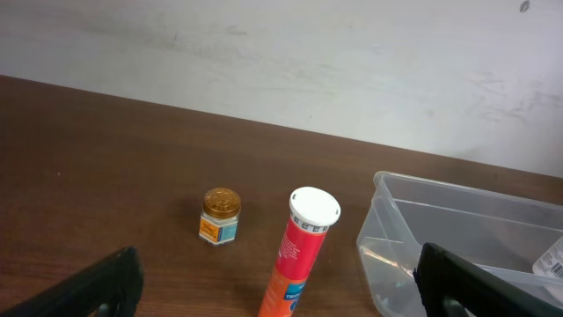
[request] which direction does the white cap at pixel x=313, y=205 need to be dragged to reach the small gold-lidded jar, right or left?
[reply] left
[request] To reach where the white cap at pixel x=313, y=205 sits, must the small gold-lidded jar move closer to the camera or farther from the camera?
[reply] closer
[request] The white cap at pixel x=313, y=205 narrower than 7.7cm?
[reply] yes
